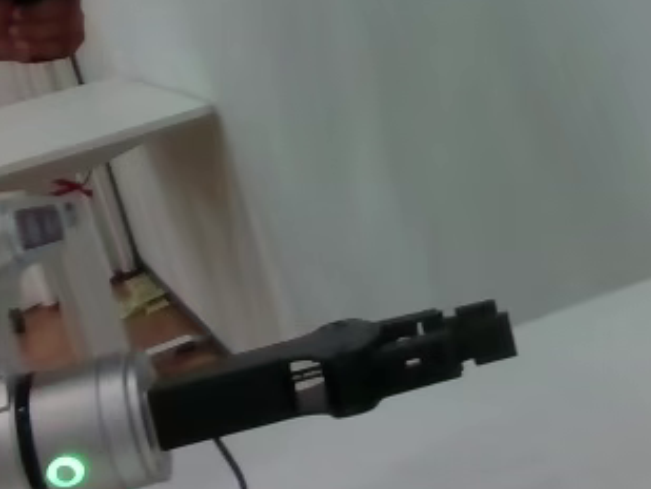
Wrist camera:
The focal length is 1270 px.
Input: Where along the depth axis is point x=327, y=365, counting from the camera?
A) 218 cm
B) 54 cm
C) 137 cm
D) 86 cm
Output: B
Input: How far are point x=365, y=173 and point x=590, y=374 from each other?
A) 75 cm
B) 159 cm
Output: A
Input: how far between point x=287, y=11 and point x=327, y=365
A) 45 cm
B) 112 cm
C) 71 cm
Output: B
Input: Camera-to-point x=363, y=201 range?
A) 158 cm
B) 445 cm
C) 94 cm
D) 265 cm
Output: A
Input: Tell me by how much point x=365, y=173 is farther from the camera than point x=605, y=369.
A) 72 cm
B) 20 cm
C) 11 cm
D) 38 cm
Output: A
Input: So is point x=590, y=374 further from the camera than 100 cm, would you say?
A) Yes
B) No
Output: B
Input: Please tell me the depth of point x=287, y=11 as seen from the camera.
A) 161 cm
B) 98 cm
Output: A
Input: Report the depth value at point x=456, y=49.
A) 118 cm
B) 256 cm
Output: A
